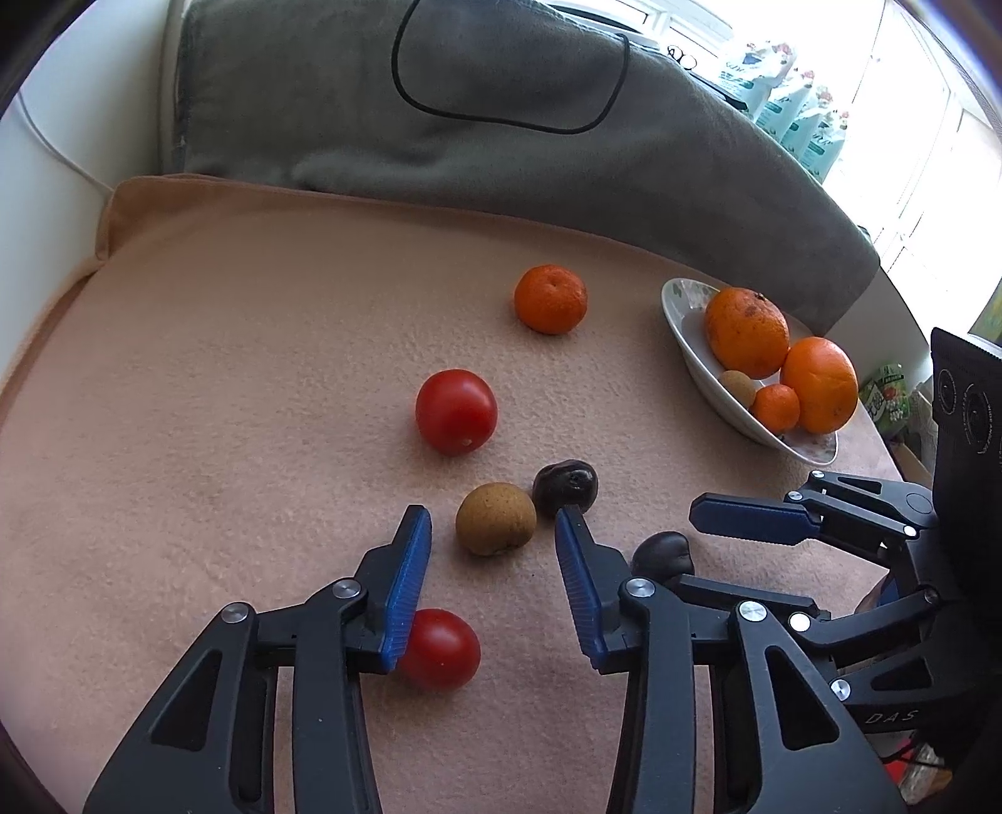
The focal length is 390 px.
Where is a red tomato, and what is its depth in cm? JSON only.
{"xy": [456, 411], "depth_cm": 13.6}
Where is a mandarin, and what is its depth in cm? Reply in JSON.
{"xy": [550, 299], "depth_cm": 19.5}
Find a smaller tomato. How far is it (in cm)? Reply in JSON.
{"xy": [439, 649], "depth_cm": 8.4}
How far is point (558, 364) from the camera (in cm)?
19.8
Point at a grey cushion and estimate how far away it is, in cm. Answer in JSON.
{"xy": [501, 157], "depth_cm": 22.9}
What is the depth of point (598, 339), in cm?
22.5
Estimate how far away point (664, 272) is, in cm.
31.3
